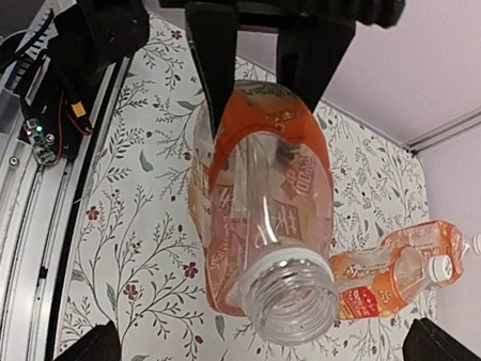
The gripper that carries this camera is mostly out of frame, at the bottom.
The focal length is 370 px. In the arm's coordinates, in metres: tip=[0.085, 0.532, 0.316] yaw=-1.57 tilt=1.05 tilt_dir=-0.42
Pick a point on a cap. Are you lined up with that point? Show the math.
Cap: at (439, 263)
Spot straight below the gripper: (90, 329)
Offset right in the image ≈ 0.325 m
Offset up in the image ≈ 0.064 m
Image right, in the arm's axes = (cos(yaw), sin(yaw)) = (cos(-1.57), sin(-1.57)) = (0.001, -1.000)
Image up, in the arm's axes = (-sin(yaw), cos(yaw)) = (1.000, 0.001)
Move = offset right * image right + offset up * image up = 0.325 * (0.001, -1.000) + 0.064 * (1.000, 0.001) = (0.064, -0.325) m
Target = tip + move = (0.085, 0.532) + (0.064, -0.325) = (0.149, 0.207) m
Distance to move = sqrt(0.064^2 + (-0.325)^2) = 0.331 m
Lined up (within 0.02 m)? 0.331 >= 0.02, so no
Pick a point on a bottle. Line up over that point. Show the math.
Bottle: at (377, 284)
Spot straight below the gripper: (90, 329)
Offset right in the image ≈ 0.287 m
Offset up in the image ≈ 0.052 m
Image right, in the arm's axes = (cos(yaw), sin(yaw)) = (cos(-1.57), sin(-1.57)) = (0.001, -1.000)
Image up, in the arm's axes = (-sin(yaw), cos(yaw)) = (1.000, 0.001)
Move = offset right * image right + offset up * image up = 0.287 * (0.001, -1.000) + 0.052 * (1.000, 0.001) = (0.052, -0.287) m
Target = tip + move = (0.085, 0.532) + (0.052, -0.287) = (0.137, 0.245) m
Distance to move = sqrt(0.052^2 + (-0.287)^2) = 0.292 m
Lined up already (within 0.02 m)? 0.292 >= 0.02, so no
